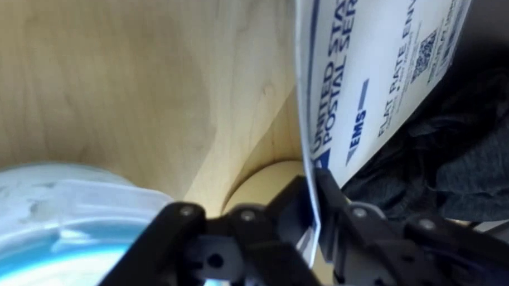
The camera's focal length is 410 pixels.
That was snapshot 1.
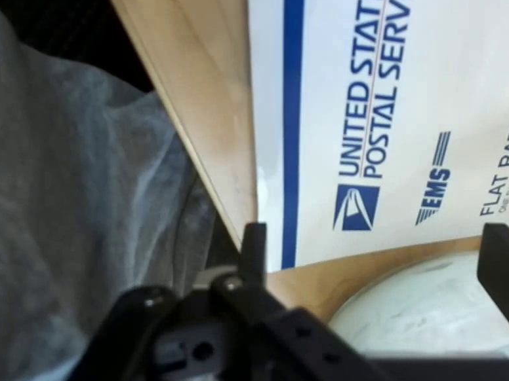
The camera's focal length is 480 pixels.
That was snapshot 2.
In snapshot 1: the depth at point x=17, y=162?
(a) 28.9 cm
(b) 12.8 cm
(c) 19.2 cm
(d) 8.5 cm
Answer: (c) 19.2 cm
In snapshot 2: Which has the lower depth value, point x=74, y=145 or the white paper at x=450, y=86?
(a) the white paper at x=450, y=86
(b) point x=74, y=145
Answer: (b) point x=74, y=145
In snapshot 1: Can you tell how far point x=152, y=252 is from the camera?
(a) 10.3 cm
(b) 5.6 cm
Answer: (a) 10.3 cm
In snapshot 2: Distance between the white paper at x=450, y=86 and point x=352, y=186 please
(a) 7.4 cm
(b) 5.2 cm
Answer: (b) 5.2 cm
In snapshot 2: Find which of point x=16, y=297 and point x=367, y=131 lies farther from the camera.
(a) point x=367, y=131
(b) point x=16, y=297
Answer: (a) point x=367, y=131
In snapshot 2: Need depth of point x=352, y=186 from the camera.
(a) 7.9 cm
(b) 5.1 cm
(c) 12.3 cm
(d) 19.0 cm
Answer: (d) 19.0 cm
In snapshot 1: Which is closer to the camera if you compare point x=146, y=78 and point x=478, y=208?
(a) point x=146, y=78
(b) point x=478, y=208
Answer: (a) point x=146, y=78
